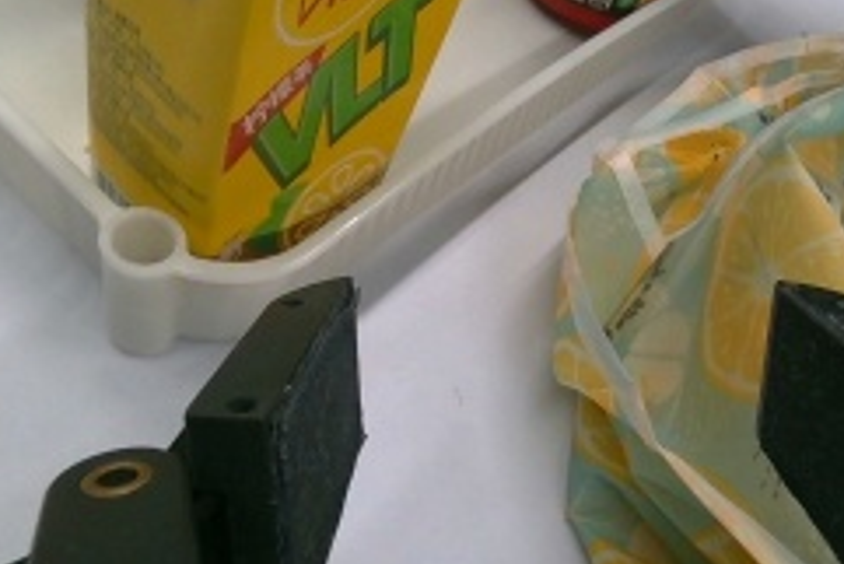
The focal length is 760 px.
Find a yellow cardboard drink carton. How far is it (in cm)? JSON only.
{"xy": [271, 8], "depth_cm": 12.1}
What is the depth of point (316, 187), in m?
0.185
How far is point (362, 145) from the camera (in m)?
0.188
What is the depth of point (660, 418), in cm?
18.4
